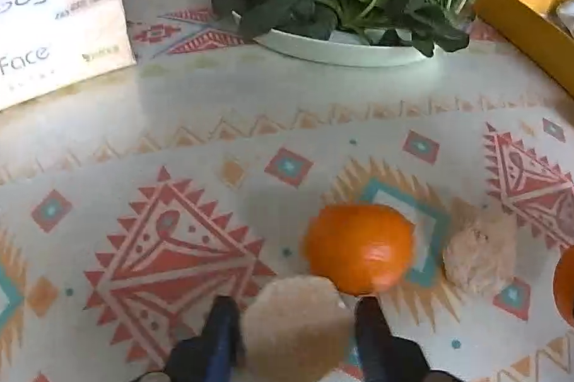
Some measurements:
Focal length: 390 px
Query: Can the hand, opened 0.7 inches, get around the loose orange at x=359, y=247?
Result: no
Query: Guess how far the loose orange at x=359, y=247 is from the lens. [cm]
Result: 11.5
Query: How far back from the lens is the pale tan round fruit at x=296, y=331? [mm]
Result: 108
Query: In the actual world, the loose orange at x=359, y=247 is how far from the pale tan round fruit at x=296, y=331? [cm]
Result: 3.1
